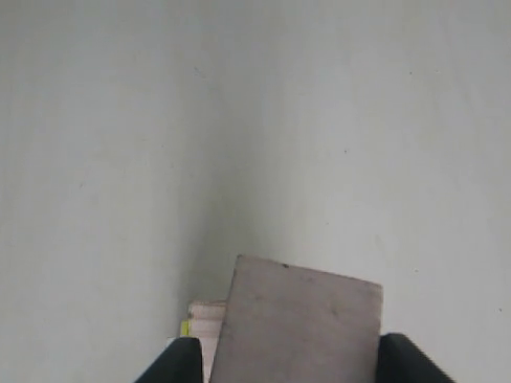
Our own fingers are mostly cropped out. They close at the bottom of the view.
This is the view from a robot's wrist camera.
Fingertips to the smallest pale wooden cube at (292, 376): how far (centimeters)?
0.9
